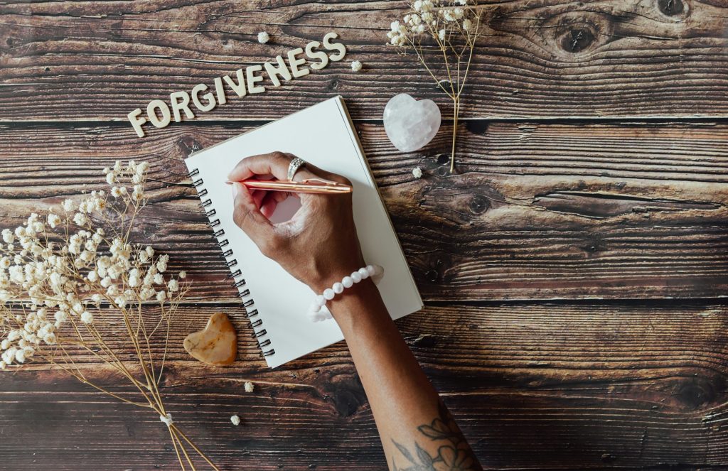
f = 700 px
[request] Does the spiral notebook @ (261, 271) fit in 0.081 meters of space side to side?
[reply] no
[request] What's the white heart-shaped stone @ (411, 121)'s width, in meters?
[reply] 0.050 meters
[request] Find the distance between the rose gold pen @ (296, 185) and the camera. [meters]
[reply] 0.578 meters
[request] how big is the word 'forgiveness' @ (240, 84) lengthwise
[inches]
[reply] 8.2 inches
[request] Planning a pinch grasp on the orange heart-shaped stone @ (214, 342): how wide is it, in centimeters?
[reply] 4.6 centimeters
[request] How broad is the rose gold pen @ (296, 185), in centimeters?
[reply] 0.9 centimeters
